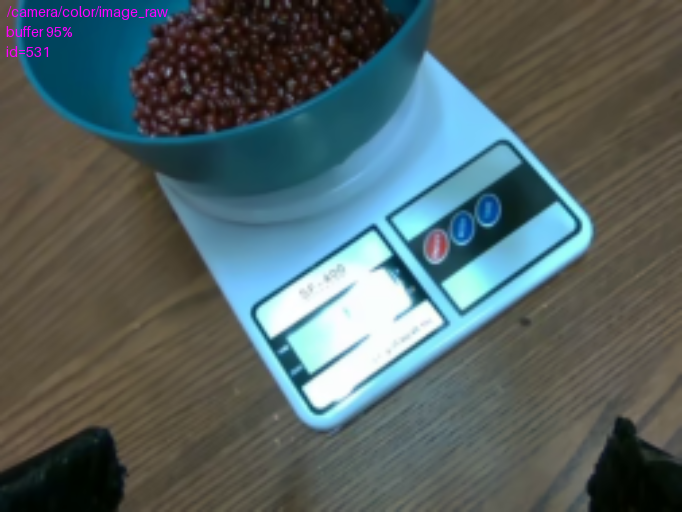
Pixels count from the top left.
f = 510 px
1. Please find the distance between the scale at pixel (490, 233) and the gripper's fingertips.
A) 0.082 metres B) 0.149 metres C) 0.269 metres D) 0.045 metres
B) 0.149 metres
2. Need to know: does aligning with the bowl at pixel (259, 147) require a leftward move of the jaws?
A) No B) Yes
B) Yes
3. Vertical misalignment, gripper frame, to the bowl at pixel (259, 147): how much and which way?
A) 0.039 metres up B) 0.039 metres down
A) 0.039 metres up
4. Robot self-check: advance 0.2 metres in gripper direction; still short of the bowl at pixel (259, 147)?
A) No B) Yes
A) No
